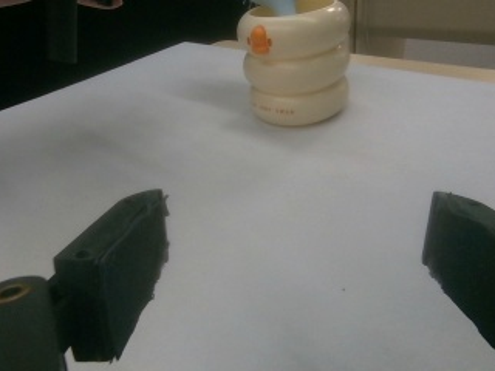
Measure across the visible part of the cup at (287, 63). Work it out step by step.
Actual span ≈ 9.6 cm
Edge pixels: (243, 63), (348, 63)
Apparent span = 348 − 243 = 105 px
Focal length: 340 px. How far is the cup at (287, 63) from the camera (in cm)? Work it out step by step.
Distance from the camera = focal length × actual span / apparent span = 340 × 9.6 / 105 = 31.1 cm
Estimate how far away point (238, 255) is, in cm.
20.9
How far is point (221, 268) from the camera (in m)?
0.203
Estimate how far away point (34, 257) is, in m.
0.234
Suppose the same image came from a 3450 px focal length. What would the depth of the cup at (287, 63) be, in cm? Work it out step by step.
Distance from the camera = focal length × actual span / apparent span = 3450 × 9.6 / 105 = 315.4 cm
